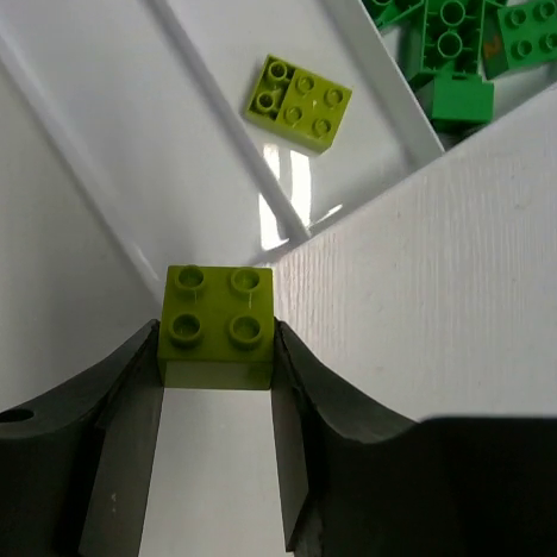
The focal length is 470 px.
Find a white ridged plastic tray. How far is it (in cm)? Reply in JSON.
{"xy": [136, 75], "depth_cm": 24.7}
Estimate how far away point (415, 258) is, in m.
0.272
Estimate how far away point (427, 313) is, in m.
0.275
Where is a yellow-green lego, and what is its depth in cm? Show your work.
Pixel: (218, 315)
Opposite edges: (214, 389), (218, 266)
Span in the image = √((218 − 214)² + (389 − 266)²) = 123 px
Real span ≈ 3.6 cm
Depth = focal length × real span / span in the image = 470 × 3.6 / 123 = 13.8 cm
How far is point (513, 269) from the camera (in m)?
0.277
